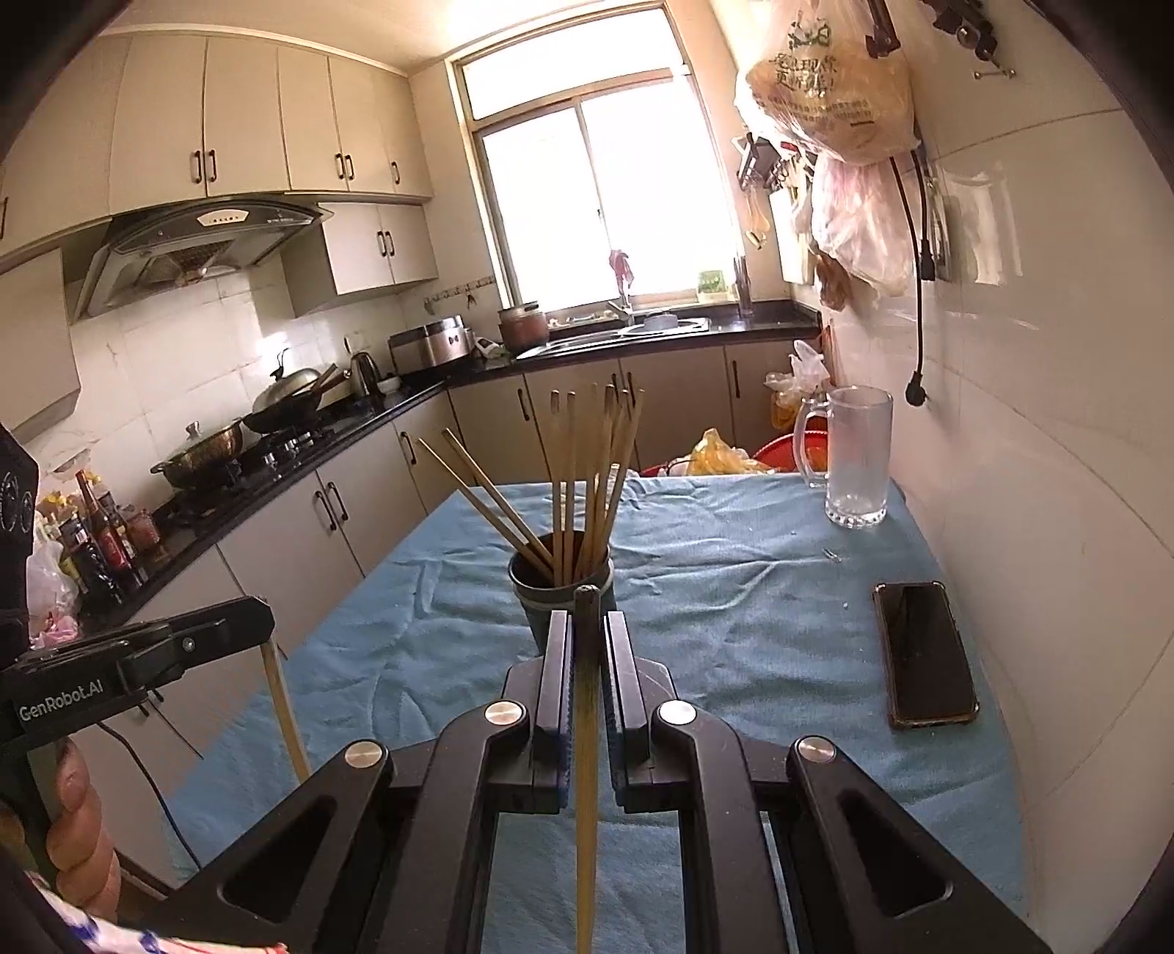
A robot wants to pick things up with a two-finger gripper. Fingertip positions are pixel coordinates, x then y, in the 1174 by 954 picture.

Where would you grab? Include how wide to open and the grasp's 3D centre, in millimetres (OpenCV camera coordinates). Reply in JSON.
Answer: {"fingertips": [[276, 740], [330, 743]], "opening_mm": 33, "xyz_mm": [-118, 100, 146]}

